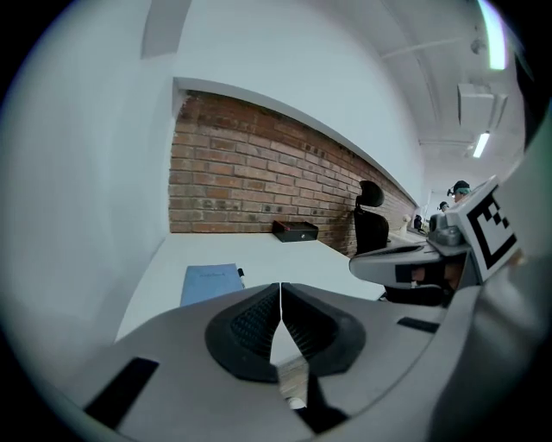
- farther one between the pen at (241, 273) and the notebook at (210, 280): The pen.
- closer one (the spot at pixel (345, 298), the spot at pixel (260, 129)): The spot at pixel (345, 298).
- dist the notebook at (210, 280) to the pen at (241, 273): 9.3cm.
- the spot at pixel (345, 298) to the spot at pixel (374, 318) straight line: 2.6cm.
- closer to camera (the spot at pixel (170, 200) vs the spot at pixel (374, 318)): The spot at pixel (374, 318).
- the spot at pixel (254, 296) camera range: 8.1cm.
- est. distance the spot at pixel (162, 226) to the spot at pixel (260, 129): 66.7cm.
